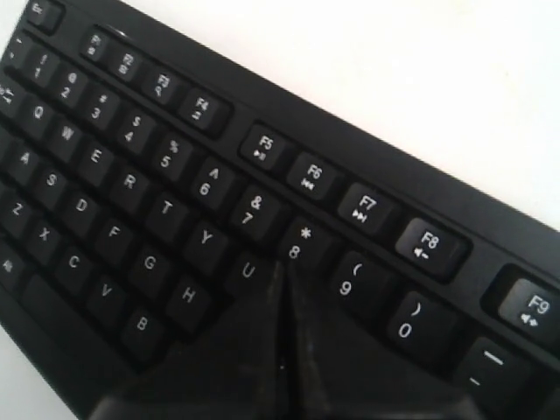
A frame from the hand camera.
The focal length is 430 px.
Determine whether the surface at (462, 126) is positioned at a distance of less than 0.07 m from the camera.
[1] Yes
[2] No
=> 2
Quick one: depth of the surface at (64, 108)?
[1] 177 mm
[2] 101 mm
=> 1
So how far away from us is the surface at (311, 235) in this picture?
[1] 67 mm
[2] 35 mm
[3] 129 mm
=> 3
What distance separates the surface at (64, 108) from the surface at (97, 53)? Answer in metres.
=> 0.027 m.
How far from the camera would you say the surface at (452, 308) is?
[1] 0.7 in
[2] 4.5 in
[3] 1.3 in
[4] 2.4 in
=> 2
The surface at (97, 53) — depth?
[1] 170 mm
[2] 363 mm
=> 1
